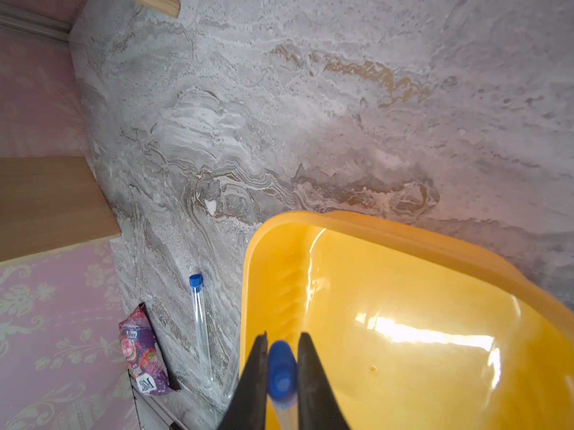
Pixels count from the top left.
- the spot at x=27, y=123 observed depth: 17.6 inches
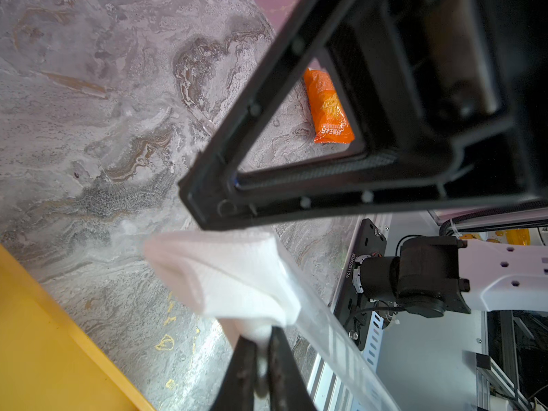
- the spot at x=76, y=77 observed depth: 8.4 inches
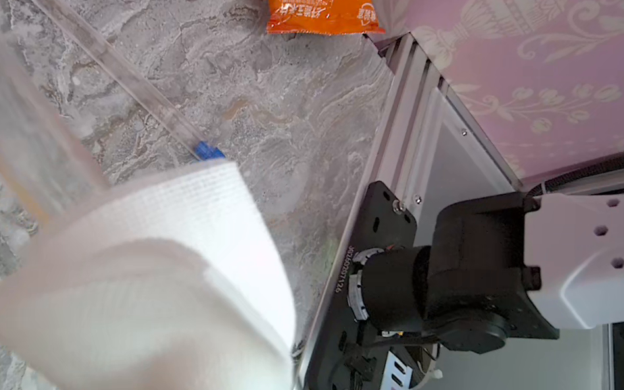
- the spot at x=604, y=178 observed depth: 25.0 inches
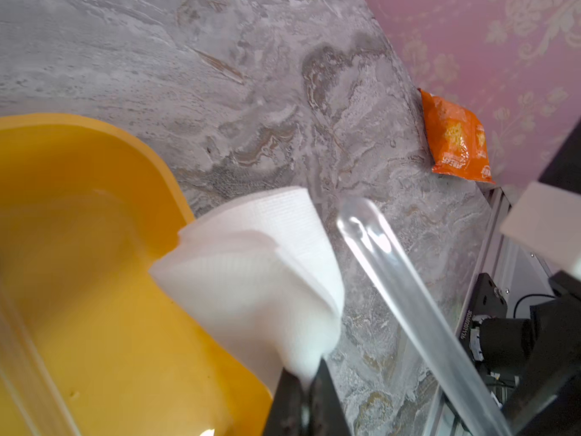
- the spot at x=266, y=216 observed depth: 3.4 inches
